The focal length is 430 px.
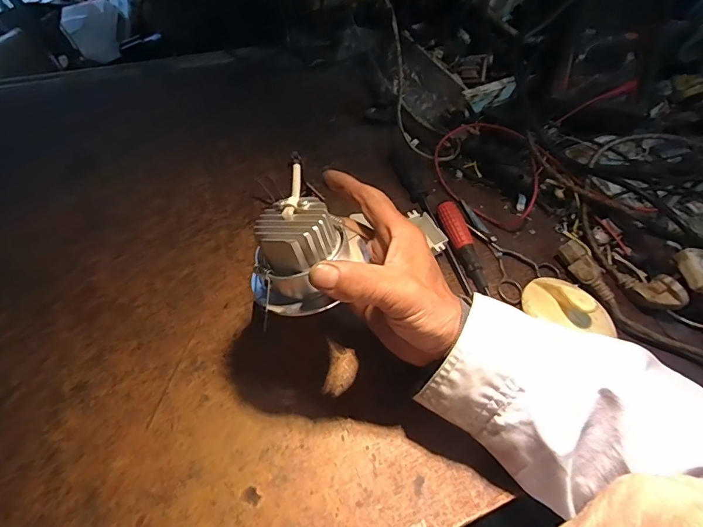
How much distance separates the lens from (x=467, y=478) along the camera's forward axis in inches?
12.60

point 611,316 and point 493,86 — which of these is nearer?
point 611,316

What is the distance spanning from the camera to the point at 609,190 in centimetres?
47.4

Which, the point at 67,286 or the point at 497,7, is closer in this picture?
the point at 67,286

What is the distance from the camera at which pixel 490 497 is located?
31.4 centimetres

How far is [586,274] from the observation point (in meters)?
0.420

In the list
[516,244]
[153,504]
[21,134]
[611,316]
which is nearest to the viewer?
[153,504]

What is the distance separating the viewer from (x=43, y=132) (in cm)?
51.6

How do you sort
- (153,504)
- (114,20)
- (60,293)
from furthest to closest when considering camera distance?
(114,20) > (60,293) > (153,504)

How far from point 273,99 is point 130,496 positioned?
0.464 meters

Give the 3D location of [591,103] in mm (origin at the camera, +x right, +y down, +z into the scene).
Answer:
(288, -193, 514)

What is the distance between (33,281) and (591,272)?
1.672 feet

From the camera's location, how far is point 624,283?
0.429 metres

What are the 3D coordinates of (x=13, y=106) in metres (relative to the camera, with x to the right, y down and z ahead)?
(-0.397, -0.184, 0.502)

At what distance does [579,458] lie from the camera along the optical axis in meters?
0.301

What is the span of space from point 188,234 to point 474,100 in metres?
0.378

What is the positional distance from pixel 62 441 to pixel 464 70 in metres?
0.569

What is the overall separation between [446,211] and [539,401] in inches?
8.54

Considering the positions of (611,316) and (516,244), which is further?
(516,244)

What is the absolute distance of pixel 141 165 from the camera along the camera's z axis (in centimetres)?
44.7

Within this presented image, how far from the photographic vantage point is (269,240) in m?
0.259

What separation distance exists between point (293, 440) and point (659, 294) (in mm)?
361

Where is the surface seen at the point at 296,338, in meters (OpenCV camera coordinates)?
(-0.047, 0.064, 0.363)
